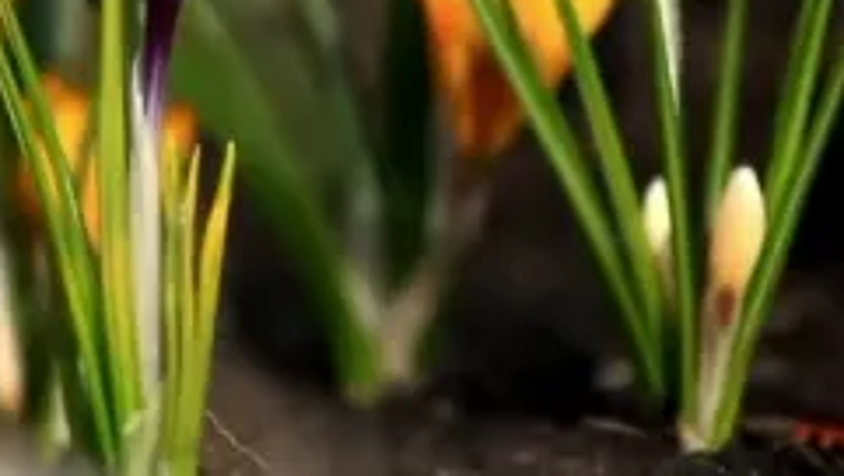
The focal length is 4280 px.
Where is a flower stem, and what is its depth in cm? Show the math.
Position in the image: (148, 215)
Endpoints: (145, 47), (152, 418)
Size in pixels = sqrt((152 - 145)**2 + (418 - 47)**2) = 371 px
True size ~ 5.1 cm
Depth = focal length * true size / size in pixels = 4280 * 5.1 / 371 = 58.8 cm
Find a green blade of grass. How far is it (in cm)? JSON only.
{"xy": [22, 124], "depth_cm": 58.9}
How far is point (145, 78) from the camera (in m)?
0.586
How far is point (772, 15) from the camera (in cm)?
82.2
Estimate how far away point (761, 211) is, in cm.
61.2
